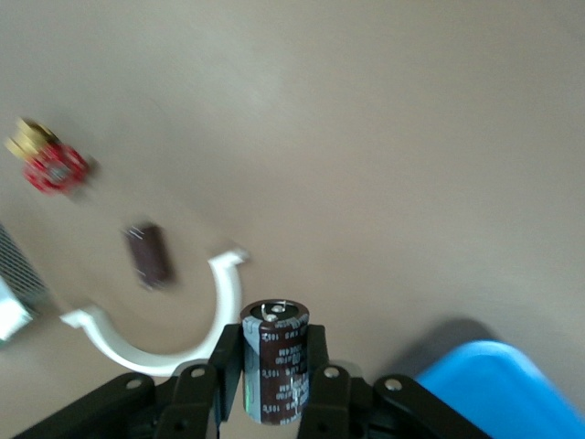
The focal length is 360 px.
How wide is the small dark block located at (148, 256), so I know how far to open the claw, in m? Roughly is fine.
0.03
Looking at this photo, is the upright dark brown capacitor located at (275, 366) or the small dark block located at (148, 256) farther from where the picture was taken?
small dark block
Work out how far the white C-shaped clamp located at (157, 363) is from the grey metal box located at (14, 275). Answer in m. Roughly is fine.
0.17
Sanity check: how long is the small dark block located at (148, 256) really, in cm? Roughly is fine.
6
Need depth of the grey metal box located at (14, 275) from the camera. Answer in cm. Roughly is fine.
36
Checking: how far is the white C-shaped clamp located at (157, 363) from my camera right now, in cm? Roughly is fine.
36
